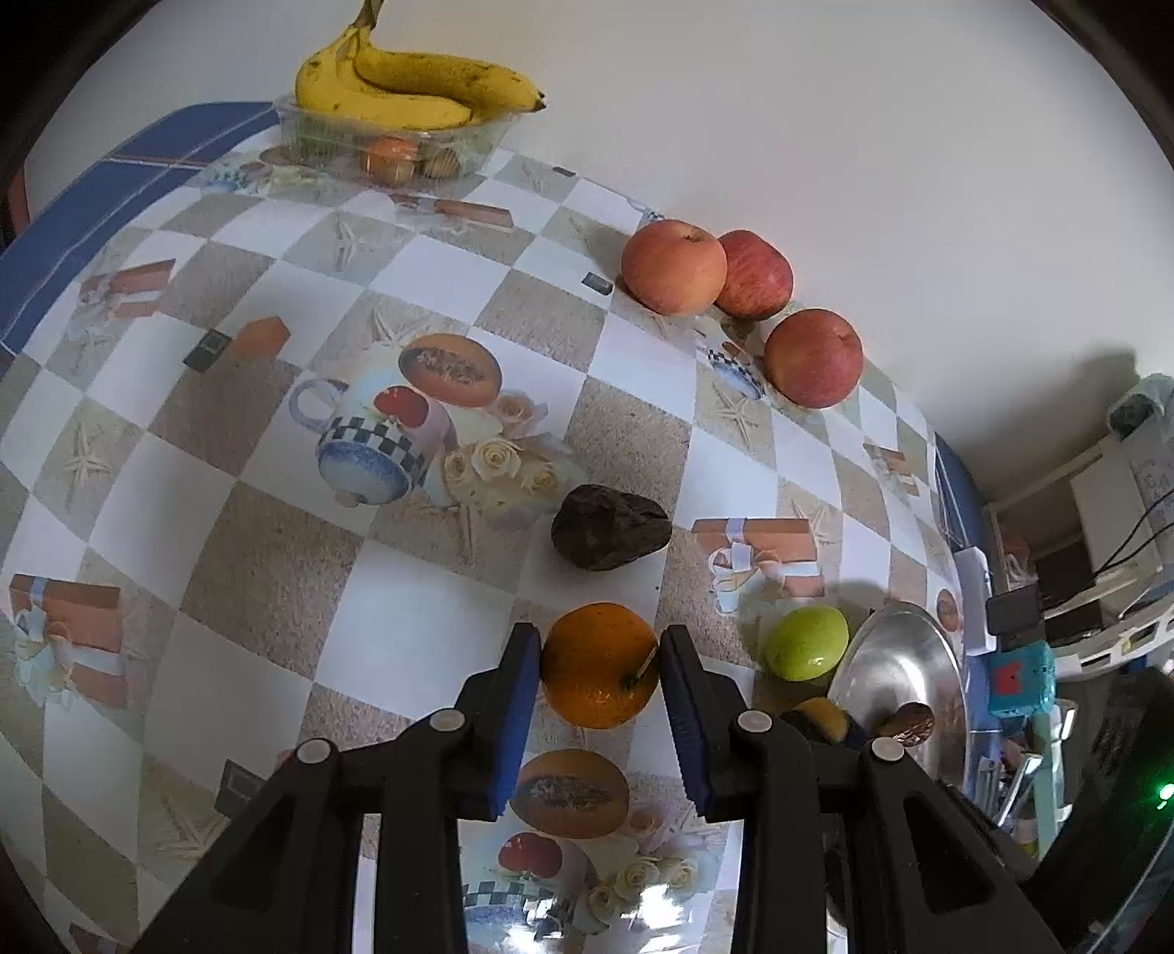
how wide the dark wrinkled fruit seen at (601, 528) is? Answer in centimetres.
3 centimetres

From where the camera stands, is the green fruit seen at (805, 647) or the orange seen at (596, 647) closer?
The orange

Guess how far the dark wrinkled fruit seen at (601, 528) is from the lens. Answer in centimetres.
18 centimetres

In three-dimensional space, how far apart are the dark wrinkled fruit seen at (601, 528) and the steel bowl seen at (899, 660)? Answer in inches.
10 inches

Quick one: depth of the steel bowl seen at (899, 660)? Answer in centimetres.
27 centimetres

